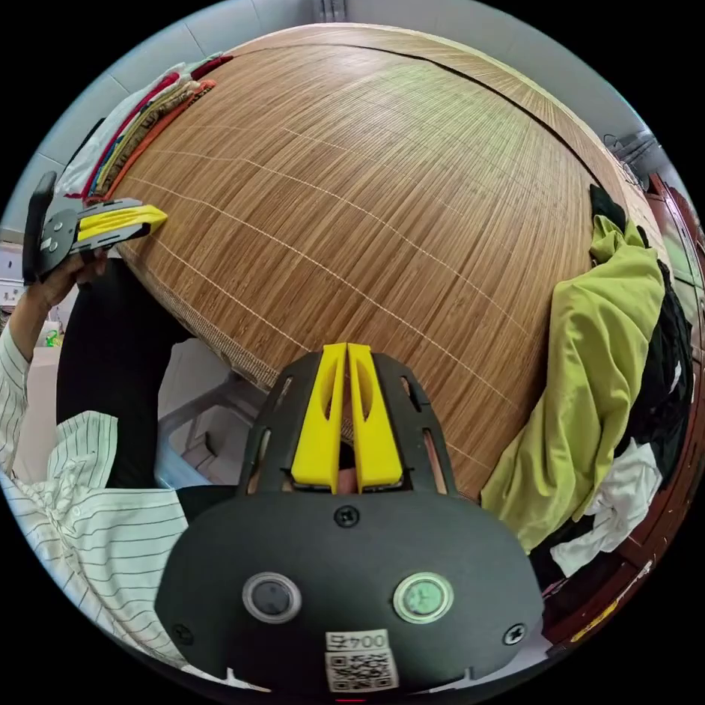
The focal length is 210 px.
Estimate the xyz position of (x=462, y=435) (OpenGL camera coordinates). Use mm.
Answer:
(101, -75, -168)

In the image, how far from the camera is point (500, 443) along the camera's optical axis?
0.168 meters

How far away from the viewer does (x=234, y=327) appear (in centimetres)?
16.4

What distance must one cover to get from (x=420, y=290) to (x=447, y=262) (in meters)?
0.038

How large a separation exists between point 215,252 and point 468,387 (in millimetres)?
263

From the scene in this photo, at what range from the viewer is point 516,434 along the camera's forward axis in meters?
0.168

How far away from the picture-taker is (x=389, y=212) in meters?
0.161

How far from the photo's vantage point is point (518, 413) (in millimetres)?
167

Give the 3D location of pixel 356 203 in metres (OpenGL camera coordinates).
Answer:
(0.004, 0.134, -0.161)

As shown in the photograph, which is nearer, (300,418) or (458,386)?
(300,418)

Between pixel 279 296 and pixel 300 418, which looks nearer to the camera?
pixel 300 418

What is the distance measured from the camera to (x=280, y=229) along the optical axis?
161 millimetres

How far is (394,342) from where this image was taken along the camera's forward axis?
6.51 inches

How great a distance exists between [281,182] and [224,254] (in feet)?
0.296

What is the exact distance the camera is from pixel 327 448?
0.067 meters

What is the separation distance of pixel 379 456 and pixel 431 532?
0.100 ft

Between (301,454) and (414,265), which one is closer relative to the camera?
(301,454)

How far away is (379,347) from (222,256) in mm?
166

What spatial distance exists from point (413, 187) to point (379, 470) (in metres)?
0.227

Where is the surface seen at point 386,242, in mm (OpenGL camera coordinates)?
(29, 94, -162)

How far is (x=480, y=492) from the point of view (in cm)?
16.9
